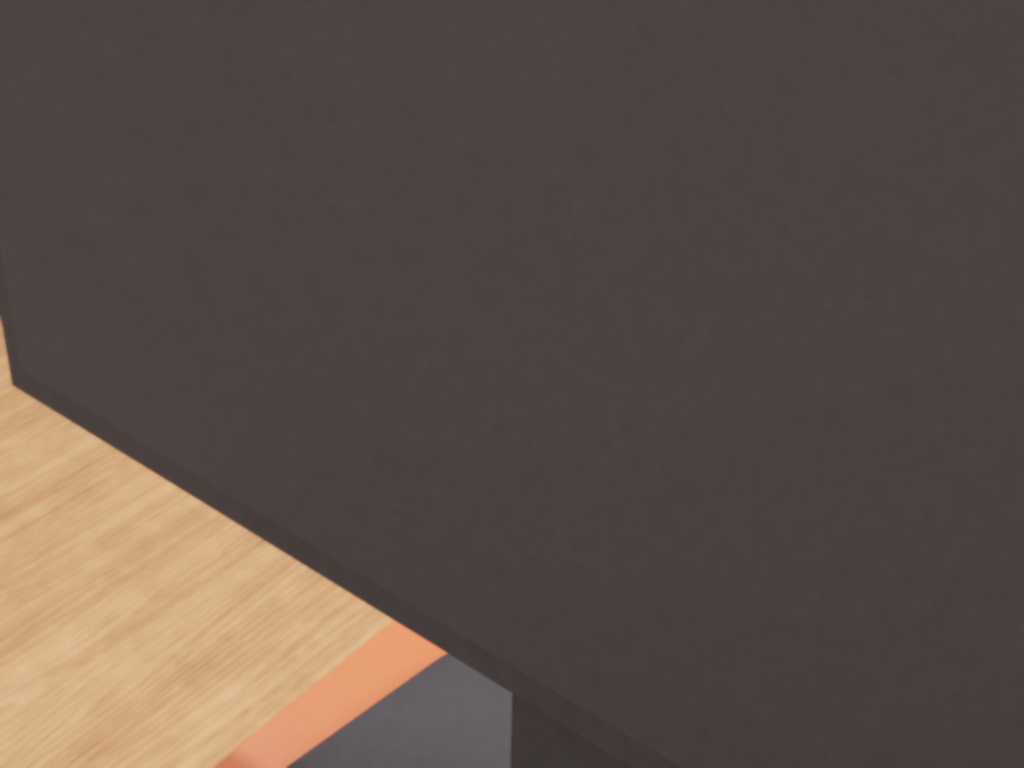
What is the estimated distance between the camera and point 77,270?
0.53 m

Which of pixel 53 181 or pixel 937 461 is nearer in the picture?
pixel 937 461

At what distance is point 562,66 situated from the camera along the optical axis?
353 mm

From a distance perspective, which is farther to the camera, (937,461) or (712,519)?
(712,519)

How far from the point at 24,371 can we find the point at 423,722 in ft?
0.66

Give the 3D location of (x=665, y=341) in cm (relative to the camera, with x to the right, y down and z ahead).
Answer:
(3.6, -1.0, 36.4)

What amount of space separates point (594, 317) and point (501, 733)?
229mm

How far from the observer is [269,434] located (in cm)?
49.3

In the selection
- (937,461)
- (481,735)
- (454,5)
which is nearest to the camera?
(937,461)

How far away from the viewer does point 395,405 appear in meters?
0.44

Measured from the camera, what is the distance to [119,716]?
152.8 centimetres

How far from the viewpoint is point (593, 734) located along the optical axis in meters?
0.44

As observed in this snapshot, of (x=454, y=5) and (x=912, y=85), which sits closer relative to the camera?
(x=912, y=85)

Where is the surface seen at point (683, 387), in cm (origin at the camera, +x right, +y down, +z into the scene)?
(4.0, 0.1, 36.6)

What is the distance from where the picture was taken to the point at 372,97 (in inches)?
15.73

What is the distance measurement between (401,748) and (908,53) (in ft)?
1.11

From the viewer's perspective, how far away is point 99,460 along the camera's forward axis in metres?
1.91

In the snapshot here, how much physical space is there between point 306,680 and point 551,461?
122.3 centimetres

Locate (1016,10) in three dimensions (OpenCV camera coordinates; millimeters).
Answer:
(90, -66, 277)

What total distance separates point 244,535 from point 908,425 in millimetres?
1518

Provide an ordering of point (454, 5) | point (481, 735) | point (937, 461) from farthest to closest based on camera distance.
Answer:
point (481, 735) > point (454, 5) > point (937, 461)

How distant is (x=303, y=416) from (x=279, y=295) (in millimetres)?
40

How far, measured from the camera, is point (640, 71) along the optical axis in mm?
338
